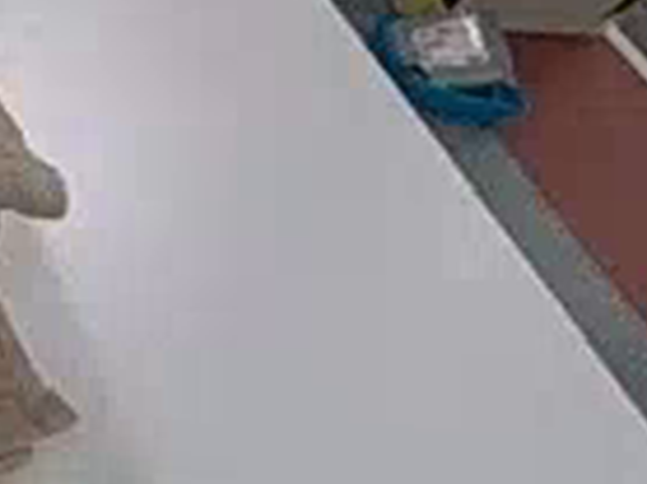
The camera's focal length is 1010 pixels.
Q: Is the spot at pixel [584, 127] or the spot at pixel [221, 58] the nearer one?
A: spot at pixel [221, 58]
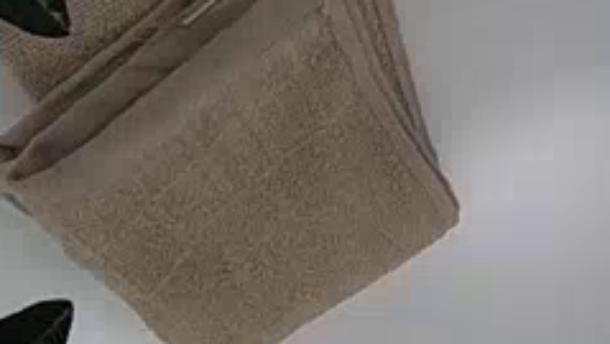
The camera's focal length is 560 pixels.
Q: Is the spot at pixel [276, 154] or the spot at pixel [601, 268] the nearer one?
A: spot at pixel [276, 154]
